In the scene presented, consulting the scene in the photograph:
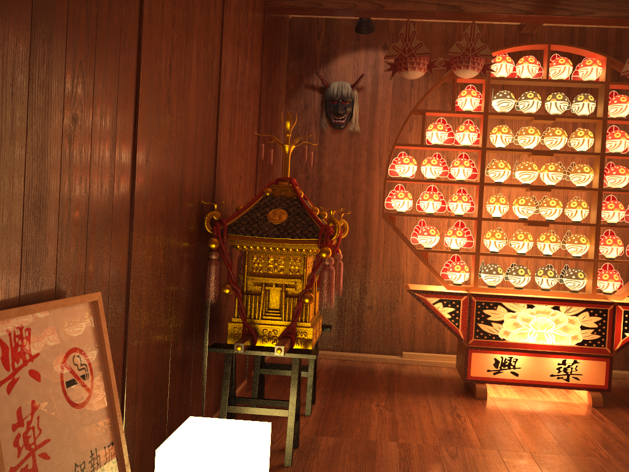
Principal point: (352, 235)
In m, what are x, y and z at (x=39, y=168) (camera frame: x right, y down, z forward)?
(-0.71, -0.15, 1.23)

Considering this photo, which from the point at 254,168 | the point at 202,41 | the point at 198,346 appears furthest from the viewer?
the point at 254,168

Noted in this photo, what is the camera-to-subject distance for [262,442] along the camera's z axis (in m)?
1.69

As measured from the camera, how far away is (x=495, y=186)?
344cm

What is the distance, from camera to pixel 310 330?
2.41 meters

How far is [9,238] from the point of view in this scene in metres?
1.14

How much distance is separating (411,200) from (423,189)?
2.08 ft

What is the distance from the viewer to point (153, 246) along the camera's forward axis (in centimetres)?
187

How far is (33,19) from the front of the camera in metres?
1.18

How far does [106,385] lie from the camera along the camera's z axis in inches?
54.1

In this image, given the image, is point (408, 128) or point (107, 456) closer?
point (107, 456)

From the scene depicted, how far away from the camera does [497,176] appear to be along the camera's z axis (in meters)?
3.40

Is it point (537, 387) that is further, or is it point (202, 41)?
point (537, 387)

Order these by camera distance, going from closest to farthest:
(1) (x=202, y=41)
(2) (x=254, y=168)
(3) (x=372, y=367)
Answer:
(1) (x=202, y=41), (2) (x=254, y=168), (3) (x=372, y=367)

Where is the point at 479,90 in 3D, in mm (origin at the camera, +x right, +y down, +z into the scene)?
(939, -1079, 4015)

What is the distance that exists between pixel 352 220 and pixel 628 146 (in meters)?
1.92

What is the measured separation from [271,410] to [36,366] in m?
1.23

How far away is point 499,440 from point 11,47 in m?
2.46

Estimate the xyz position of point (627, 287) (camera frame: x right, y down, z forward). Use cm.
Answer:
(172, 32, 340)

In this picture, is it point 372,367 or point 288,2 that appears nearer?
point 288,2

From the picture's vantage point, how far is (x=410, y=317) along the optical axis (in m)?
4.07

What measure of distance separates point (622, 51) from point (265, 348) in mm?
3393

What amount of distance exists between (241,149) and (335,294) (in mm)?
928
